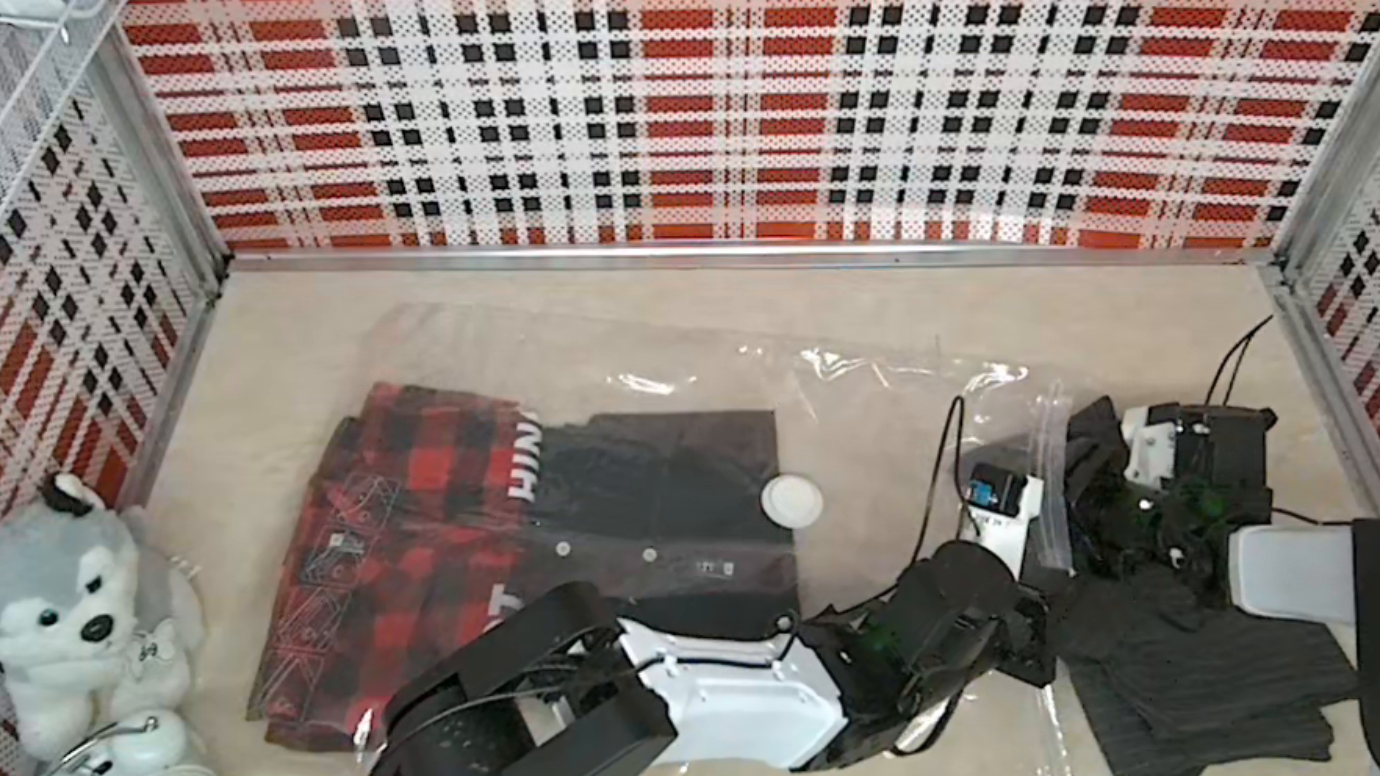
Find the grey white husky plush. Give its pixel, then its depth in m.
(86, 621), 0.785 m
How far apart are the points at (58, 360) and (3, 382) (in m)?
0.09
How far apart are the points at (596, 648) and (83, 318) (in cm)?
74.1
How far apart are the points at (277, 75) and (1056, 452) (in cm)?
80.6
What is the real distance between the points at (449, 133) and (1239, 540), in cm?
82.7
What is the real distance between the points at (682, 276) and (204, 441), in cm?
50.9
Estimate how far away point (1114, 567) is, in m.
0.90
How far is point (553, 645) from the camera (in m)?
0.54
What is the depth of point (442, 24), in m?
1.07
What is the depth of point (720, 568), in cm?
97.3
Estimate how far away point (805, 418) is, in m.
1.09
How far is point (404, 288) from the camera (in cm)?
123.3
